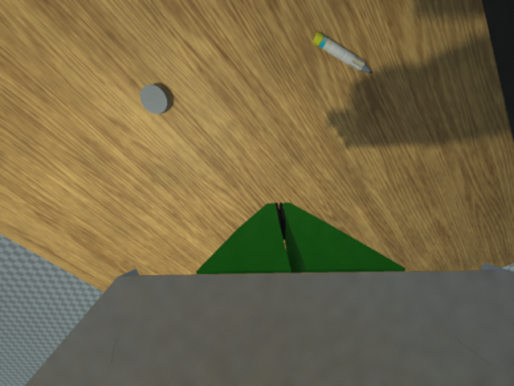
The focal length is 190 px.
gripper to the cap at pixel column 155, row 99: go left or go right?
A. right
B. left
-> B. left
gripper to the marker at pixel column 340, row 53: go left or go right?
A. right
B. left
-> A. right
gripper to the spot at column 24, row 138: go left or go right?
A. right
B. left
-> B. left
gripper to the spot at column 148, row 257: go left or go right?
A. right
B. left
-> B. left
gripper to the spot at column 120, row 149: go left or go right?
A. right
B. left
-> B. left
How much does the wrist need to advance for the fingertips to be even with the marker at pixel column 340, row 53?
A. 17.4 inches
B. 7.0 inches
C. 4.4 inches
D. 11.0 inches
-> B. 7.0 inches
